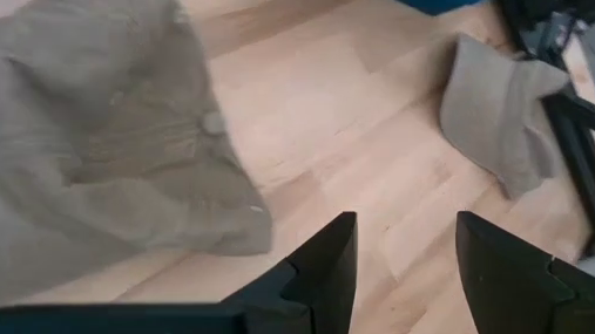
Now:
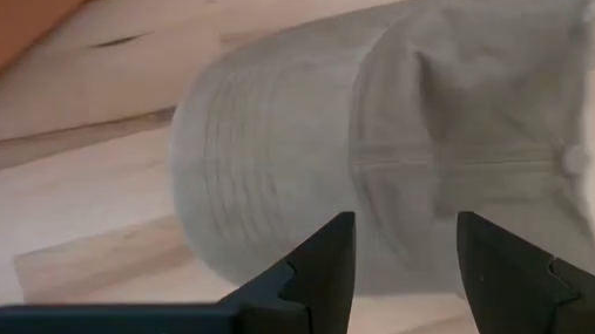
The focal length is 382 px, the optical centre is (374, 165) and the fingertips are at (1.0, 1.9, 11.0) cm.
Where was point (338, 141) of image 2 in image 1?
out of view
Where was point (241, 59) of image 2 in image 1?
out of view
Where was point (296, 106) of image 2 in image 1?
out of view
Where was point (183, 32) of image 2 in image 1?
out of view
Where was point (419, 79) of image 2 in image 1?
[21, 80]
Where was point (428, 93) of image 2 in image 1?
[41, 91]
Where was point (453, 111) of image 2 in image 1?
[79, 103]
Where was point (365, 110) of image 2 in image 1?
out of view
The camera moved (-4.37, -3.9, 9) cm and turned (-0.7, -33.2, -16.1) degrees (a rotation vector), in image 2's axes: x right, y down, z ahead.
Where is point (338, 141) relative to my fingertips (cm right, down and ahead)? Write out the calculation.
Same point in image 1: out of view, so can't triangulate
Depth: about 14.9 cm
Right of the camera = (x - centre x) * depth / focal length = (338 - 374) * 14.9 / 382 = -1.4 cm
Down from the camera = (y - centre y) * depth / focal length = (141 - 165) * 14.9 / 382 = -0.9 cm
From the fingertips = (right, down, depth) - fingertips = (-1.4, -0.9, 14.9) - (1.0, 1.9, 11.0) = (-2.4, -2.8, 3.9) cm
Between the fingers? no
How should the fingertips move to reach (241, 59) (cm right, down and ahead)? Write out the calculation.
Same point in image 1: out of view, so can't triangulate
Depth: about 18.1 cm
Right of the camera = (x - centre x) * depth / focal length = (241 - 374) * 18.1 / 382 = -6.3 cm
Down from the camera = (y - centre y) * depth / focal length = (59 - 165) * 18.1 / 382 = -5.0 cm
From the fingertips = (right, down, depth) - fingertips = (-6.3, -5.0, 18.1) - (1.0, 1.9, 11.0) = (-7.3, -6.9, 7.1) cm
Between the fingers? no
